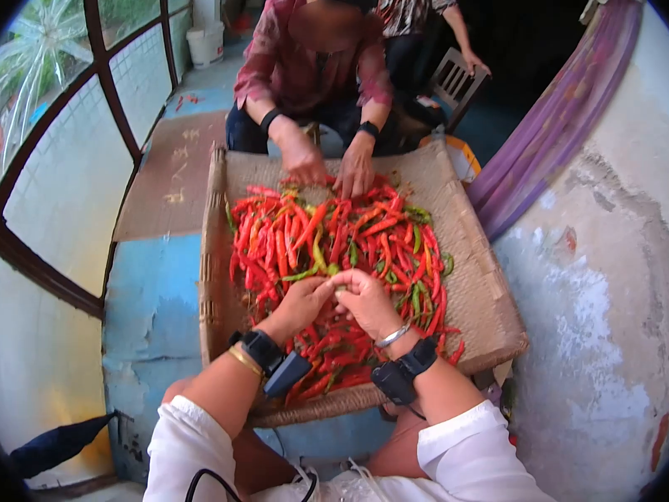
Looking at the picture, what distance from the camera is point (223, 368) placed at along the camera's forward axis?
261 millimetres

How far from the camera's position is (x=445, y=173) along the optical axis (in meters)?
0.622

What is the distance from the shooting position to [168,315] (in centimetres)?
70.2

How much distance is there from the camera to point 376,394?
13.05 inches

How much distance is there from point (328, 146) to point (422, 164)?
0.572 meters

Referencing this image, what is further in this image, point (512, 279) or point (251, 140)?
point (512, 279)

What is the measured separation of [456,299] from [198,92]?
1842 mm

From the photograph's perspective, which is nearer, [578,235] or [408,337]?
[408,337]

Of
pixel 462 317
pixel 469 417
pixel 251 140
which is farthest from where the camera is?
pixel 251 140

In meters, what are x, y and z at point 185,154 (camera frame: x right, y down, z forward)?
(-0.729, -0.464, 1.035)

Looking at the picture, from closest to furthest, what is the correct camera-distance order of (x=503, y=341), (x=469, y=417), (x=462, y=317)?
(x=469, y=417)
(x=503, y=341)
(x=462, y=317)

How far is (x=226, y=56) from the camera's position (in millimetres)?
1569

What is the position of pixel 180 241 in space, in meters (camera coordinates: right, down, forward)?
(-0.582, -0.031, 0.847)

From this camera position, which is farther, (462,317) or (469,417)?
(462,317)

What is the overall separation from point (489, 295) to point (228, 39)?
241.6 centimetres

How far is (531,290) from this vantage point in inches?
23.52

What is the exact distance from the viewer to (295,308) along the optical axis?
1.091 feet

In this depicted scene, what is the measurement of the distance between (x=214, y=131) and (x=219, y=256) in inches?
40.73

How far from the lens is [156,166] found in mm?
969

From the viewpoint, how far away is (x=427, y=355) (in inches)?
11.92

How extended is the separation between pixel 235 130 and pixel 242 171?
0.362 feet

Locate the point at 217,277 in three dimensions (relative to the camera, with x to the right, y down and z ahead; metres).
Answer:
(-0.198, 0.046, 0.403)

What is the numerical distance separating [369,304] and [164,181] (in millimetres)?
1086
